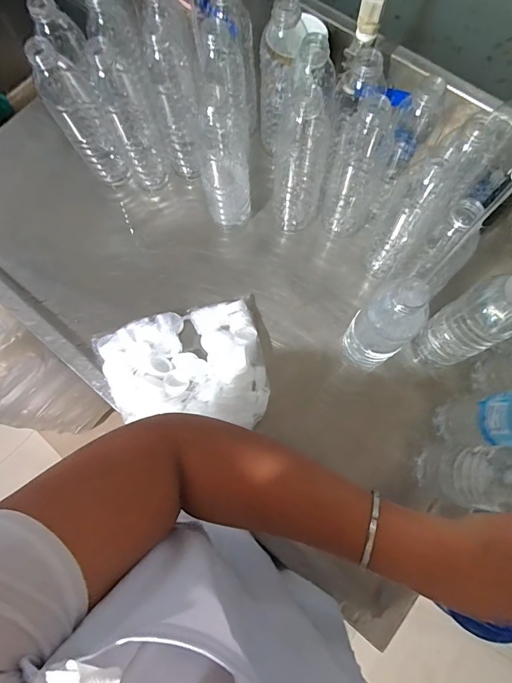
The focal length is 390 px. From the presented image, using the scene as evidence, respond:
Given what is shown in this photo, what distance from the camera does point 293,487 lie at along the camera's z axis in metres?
0.289

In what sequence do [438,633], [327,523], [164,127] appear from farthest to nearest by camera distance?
[438,633] > [164,127] > [327,523]

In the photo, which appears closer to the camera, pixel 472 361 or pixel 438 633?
pixel 472 361

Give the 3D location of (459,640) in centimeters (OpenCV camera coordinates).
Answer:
(61.4, 90.4, 118.5)

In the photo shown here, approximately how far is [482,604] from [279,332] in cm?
36.7

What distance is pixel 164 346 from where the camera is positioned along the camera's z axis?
52.2 cm

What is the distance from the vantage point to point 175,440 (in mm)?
286

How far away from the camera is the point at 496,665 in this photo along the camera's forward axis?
3.853 ft

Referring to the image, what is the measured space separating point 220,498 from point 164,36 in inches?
21.28

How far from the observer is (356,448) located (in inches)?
20.30

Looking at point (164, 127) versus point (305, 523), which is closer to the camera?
point (305, 523)

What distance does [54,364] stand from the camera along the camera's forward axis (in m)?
0.970

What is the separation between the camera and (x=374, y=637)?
1.439 ft

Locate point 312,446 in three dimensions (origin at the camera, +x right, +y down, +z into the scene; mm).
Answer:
(75, 140, 524)

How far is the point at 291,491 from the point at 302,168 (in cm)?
43.1

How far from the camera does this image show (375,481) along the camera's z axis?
0.497 m

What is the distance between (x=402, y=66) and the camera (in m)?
0.556

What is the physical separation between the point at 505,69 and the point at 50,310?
716 mm

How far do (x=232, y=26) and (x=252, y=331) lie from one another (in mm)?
375

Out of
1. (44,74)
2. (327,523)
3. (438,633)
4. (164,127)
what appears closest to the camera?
(327,523)

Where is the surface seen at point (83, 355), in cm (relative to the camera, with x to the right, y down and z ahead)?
(-24.0, 2.0, 54.8)

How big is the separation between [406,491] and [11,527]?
0.431m
